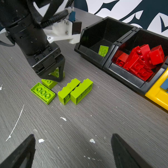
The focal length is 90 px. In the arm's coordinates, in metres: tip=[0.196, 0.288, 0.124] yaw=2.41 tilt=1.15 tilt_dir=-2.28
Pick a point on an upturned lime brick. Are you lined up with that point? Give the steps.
Upturned lime brick: at (42, 93)
Going straight down, the gripper lands at: (75, 152)
Gap right in the image ≈ -0.088 m
Gap up in the image ≈ 0.124 m
Image right, in the arm's axes = (cos(yaw), sin(yaw)) = (cos(2.41), sin(2.41)) = (-0.744, 0.668)
Image up, in the arm's axes = (-sin(yaw), cos(yaw)) = (-0.668, -0.744)
Move = gap right × image right + gap up × image up = -0.088 × (-0.744, 0.668) + 0.124 × (-0.668, -0.744) = (-0.017, -0.151) m
Target = tip + move = (0.196, 0.288) + (-0.017, -0.151) = (0.179, 0.137) m
Length of the move = √((-0.017)² + (-0.151)²) = 0.152 m
Lined up (within 0.02 m)? 0.152 ≥ 0.02, so no
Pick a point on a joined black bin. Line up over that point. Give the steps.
Joined black bin: at (149, 38)
Going straight down, the gripper lands at: (75, 152)
Gap right in the image ≈ 0.238 m
Gap up in the image ≈ 0.273 m
Image right, in the arm's axes = (cos(yaw), sin(yaw)) = (cos(2.41), sin(2.41)) = (-0.744, 0.668)
Image up, in the arm's axes = (-sin(yaw), cos(yaw)) = (-0.668, -0.744)
Move = gap right × image right + gap up × image up = 0.238 × (-0.744, 0.668) + 0.273 × (-0.668, -0.744) = (-0.359, -0.044) m
Target = tip + move = (0.196, 0.288) + (-0.359, -0.044) = (-0.163, 0.244) m
Length of the move = √((-0.359)² + (-0.044)²) = 0.362 m
Lined up before moving (within 0.02 m)? 0.362 ≥ 0.02, so no
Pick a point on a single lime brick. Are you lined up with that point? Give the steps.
Single lime brick: at (103, 50)
Going straight down, the gripper lands at: (75, 152)
Gap right in the image ≈ 0.108 m
Gap up in the image ≈ 0.293 m
Image right, in the arm's axes = (cos(yaw), sin(yaw)) = (cos(2.41), sin(2.41)) = (-0.744, 0.668)
Image up, in the arm's axes = (-sin(yaw), cos(yaw)) = (-0.668, -0.744)
Move = gap right × image right + gap up × image up = 0.108 × (-0.744, 0.668) + 0.293 × (-0.668, -0.744) = (-0.276, -0.146) m
Target = tip + move = (0.196, 0.288) + (-0.276, -0.146) = (-0.080, 0.142) m
Length of the move = √((-0.276)² + (-0.146)²) = 0.312 m
Lined up (within 0.02 m)? 0.312 ≥ 0.02, so no
